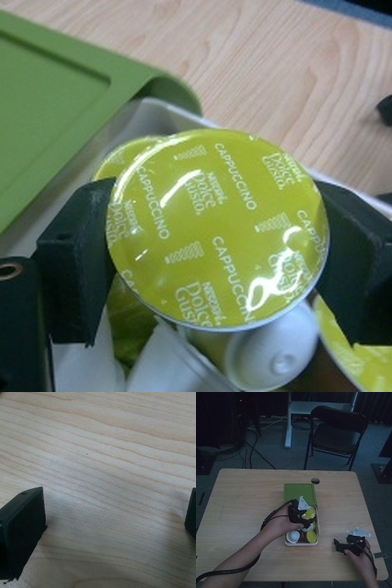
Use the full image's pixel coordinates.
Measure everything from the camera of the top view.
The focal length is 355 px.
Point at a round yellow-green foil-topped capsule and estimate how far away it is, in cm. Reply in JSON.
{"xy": [217, 224], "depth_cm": 8.8}
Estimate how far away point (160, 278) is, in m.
0.084
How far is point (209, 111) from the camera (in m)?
0.286
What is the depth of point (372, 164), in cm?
25.3
